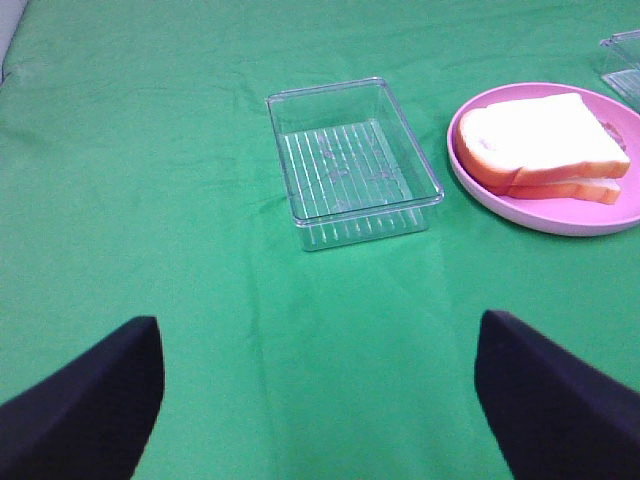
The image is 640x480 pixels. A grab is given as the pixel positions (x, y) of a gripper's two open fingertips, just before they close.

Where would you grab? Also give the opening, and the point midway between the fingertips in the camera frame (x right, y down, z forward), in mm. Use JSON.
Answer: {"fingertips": [[377, 139], [416, 130]], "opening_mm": 44, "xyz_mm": [84, -88, 522]}

